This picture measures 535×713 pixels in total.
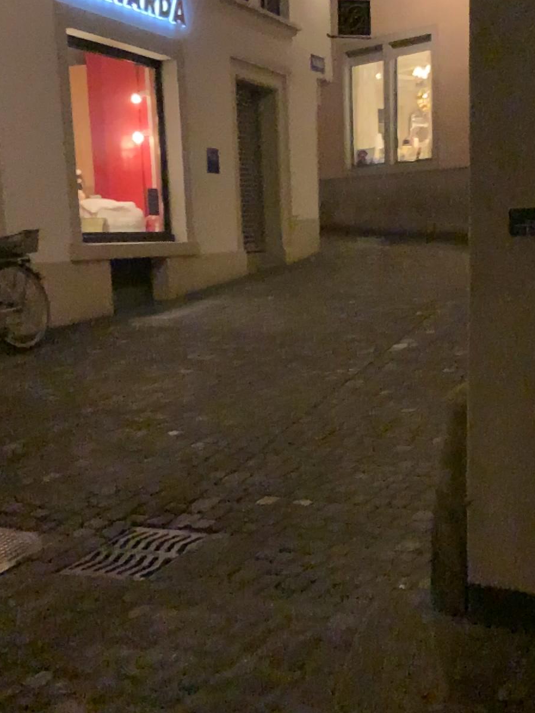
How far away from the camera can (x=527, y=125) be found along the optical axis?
249 centimetres

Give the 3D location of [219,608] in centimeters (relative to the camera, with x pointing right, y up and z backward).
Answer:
(-16, -84, -314)

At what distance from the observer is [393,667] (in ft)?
8.41

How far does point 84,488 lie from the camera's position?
454 centimetres

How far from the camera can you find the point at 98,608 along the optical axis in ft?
10.6

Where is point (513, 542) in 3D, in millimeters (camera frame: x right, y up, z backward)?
(702, -529, -2663)

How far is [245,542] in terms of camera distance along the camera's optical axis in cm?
375

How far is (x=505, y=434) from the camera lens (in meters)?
2.64

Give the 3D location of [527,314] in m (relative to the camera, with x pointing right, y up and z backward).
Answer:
(0.71, 0.12, -2.56)

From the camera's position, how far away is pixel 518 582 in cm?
267

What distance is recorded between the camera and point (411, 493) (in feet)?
13.6

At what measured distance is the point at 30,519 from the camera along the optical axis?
419 centimetres
